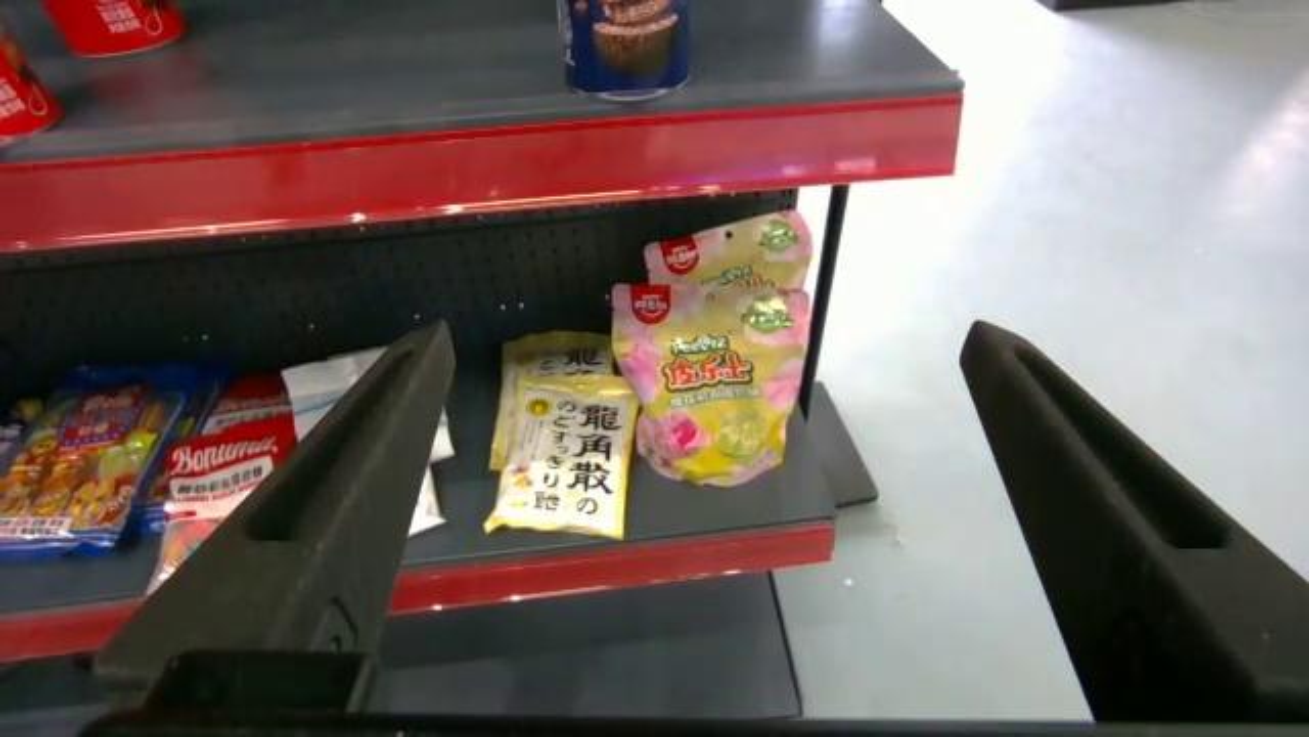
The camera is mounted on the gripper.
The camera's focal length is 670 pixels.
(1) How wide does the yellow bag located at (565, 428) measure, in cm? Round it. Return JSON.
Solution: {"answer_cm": 12}
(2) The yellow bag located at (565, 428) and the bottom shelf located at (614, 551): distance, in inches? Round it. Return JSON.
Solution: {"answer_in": 5}
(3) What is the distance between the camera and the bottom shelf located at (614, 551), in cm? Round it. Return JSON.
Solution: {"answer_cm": 64}
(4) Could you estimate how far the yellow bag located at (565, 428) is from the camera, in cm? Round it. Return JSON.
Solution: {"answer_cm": 70}
